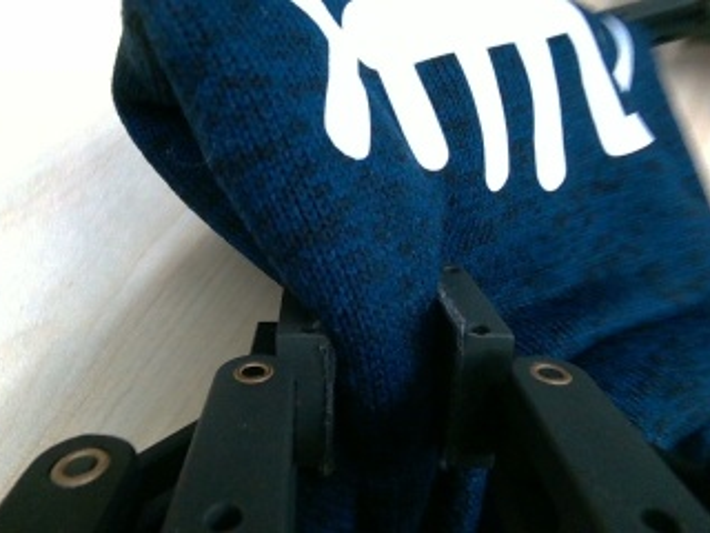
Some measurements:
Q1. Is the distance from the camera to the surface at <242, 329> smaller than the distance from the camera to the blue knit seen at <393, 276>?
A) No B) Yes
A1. A) No

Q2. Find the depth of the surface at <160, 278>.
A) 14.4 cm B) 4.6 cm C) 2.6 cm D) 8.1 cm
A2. A) 14.4 cm

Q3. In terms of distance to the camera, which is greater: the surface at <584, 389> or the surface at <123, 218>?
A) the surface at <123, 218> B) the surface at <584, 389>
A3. A) the surface at <123, 218>

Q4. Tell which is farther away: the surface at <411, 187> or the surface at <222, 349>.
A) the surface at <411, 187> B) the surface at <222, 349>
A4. B) the surface at <222, 349>

